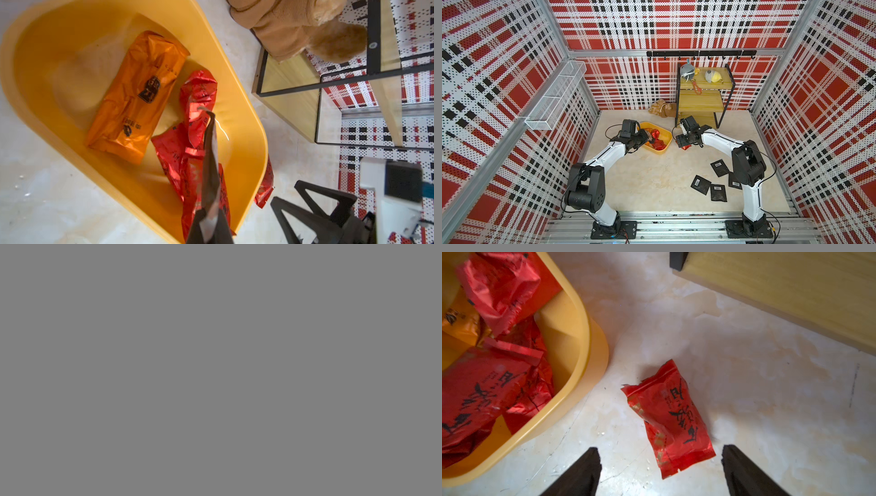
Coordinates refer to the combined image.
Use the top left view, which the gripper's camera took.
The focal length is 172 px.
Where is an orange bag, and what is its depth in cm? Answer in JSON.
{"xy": [136, 94], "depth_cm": 18.0}
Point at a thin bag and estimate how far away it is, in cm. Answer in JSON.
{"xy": [195, 174], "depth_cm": 18.0}
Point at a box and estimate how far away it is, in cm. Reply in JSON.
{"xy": [66, 49], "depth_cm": 14.7}
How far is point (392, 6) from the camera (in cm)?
33.8
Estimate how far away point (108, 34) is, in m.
0.175
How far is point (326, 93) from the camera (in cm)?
59.2
